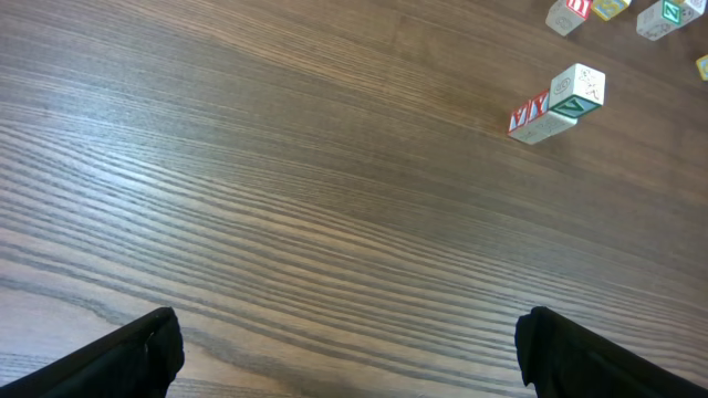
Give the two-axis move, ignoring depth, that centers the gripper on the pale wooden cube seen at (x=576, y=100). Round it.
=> 18 cm to the right and 2 cm up
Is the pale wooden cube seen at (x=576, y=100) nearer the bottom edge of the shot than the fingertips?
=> no
